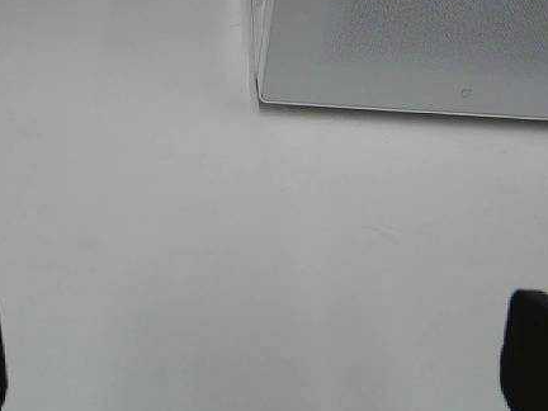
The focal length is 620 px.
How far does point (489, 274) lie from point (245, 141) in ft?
0.667

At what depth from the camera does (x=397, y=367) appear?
38.3cm

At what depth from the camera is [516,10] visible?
1.445ft

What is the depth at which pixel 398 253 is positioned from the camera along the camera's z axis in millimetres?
435

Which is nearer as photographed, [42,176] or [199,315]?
[199,315]

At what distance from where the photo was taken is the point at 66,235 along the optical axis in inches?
16.64

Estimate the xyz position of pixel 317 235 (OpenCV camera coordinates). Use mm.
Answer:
(31, 21, 441)

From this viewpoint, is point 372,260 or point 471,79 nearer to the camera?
point 372,260

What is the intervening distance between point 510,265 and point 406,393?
126 millimetres

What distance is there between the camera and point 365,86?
49.1 cm

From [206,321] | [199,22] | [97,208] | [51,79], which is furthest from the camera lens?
[199,22]

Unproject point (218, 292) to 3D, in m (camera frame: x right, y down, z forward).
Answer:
(-0.036, 0.056, 0.405)

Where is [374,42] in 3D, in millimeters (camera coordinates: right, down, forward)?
(74, -120, 457)

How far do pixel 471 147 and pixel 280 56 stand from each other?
171mm

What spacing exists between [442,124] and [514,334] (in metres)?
0.423

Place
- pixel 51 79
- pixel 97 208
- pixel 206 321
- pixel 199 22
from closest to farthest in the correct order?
pixel 206 321
pixel 97 208
pixel 51 79
pixel 199 22

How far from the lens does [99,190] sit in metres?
0.450

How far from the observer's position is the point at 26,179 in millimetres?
450

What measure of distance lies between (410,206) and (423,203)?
0.41 inches

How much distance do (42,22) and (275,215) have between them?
30.3 centimetres

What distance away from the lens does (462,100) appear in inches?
19.85

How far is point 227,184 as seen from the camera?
464 mm

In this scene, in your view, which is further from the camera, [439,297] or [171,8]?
[171,8]
